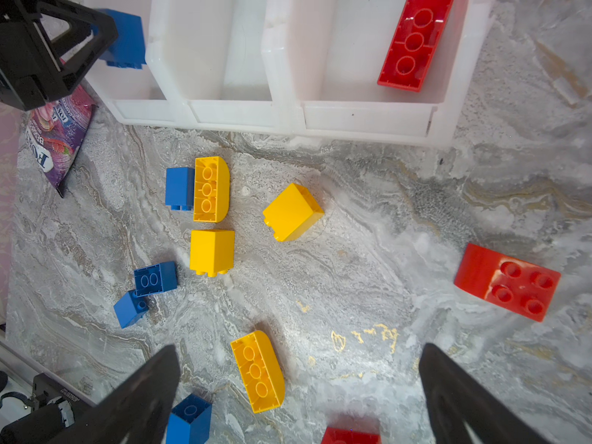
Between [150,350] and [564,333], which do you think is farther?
[150,350]

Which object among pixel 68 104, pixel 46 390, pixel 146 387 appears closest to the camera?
pixel 146 387

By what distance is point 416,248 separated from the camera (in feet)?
0.673

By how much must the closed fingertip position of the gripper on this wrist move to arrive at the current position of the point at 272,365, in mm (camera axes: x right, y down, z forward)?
(-23, 79, 144)

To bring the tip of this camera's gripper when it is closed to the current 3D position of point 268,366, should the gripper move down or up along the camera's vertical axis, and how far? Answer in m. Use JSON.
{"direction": "down", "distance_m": 0.077}

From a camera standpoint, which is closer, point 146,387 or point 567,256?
point 146,387

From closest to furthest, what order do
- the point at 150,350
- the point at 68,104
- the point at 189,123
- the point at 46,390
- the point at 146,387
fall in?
the point at 146,387 < the point at 189,123 < the point at 150,350 < the point at 68,104 < the point at 46,390

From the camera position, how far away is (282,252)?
0.254 metres

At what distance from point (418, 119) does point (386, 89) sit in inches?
2.33

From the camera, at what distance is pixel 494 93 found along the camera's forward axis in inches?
7.24

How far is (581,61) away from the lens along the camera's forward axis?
165mm

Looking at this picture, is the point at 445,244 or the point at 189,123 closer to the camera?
the point at 445,244

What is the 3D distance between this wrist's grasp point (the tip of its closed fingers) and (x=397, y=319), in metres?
0.145

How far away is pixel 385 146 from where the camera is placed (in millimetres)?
214

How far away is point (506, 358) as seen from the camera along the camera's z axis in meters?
0.182

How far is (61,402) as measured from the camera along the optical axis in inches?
15.36

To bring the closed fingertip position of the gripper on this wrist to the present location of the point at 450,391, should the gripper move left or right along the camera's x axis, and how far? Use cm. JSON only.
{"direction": "right", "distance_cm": 4.7}

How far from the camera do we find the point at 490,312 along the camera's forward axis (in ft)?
0.610

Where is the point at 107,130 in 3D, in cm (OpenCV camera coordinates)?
(-28.3, -12.7, 36.9)

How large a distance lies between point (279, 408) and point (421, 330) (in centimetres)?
16.0

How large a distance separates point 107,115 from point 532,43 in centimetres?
49.0

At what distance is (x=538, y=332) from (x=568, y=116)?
139mm

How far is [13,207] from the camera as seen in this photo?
498mm

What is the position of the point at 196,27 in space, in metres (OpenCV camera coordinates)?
(-0.095, -0.171, 0.233)

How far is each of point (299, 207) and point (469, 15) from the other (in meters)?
0.149

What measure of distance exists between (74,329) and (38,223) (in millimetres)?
198

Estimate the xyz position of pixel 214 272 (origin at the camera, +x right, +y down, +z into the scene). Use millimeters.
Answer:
(-82, 47, 251)
